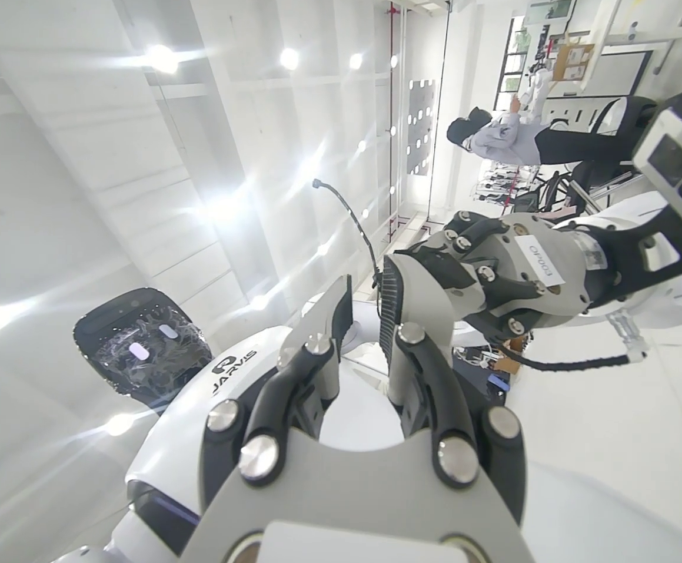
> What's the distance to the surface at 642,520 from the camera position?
24.0 cm.
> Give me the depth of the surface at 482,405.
6.8 cm.
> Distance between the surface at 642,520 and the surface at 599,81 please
370.0 cm.
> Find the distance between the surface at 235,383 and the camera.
35.7 cm.
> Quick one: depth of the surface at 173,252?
395.3 cm.
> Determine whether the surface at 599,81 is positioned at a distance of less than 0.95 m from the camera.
No.
